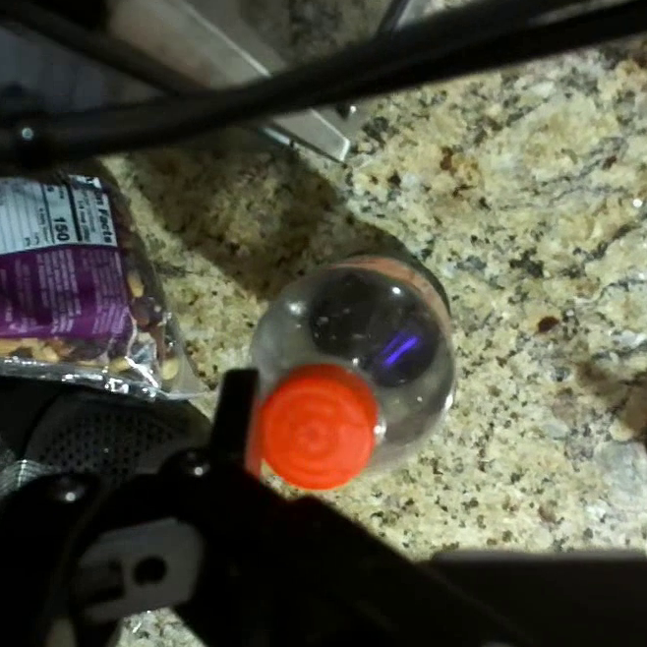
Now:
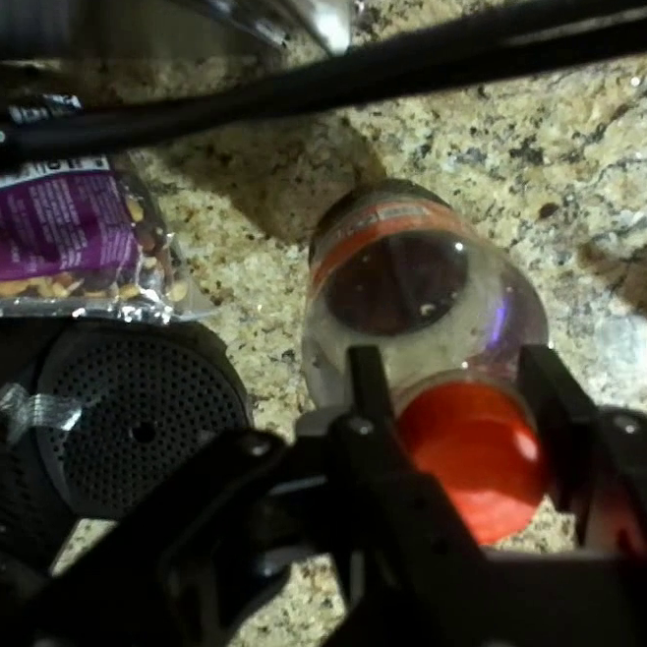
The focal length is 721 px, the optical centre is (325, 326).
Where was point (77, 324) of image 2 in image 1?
[72, 394]
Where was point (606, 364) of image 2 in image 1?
[605, 492]
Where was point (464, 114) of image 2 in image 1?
[465, 222]
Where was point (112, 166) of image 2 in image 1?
[120, 243]
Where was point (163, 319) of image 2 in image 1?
[150, 394]
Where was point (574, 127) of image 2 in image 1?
[575, 243]
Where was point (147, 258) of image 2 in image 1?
[141, 332]
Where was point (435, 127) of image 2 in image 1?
[436, 233]
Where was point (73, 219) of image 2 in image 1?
[72, 288]
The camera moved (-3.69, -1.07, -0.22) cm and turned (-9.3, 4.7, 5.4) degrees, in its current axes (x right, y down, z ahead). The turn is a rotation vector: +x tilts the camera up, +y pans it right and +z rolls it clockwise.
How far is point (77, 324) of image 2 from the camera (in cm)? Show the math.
In image 1: (72, 394)
Lens distortion: small
Corrected for the turn = (72, 394) rotated by (9.3, -4.7, -5.4) degrees = (7, 304)
Parallax in x = 7 - 77 = -70 px
Pixels from centre = 7 - 325 = -318 px
Depth = (focal length × move right - pixels from centre × move ahead) / parallax = (721 × (-3.69) - (-318) × (-0.22)) / (-70) = (-2660.49 - 69.96) / (-70) = -2730.45 / (-70) = 39.0 cm
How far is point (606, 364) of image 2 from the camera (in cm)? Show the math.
In image 1: (605, 492)
Lens distortion: small
Corrected for the turn = (605, 492) rotated by (9.3, -4.7, -5.4) degrees = (542, 347)
Parallax in x = 542 - 606 = -64 px
Pixels from centre = 542 - 325 = 217 px
Depth = (focal length × move right - pixels from centre × move ahead) / parallax = (721 × (-3.69) - 217 × (-0.22)) / (-64) = (-2660.49 - (-47.74)) / (-64) = -2612.75 / (-64) = 40.8 cm
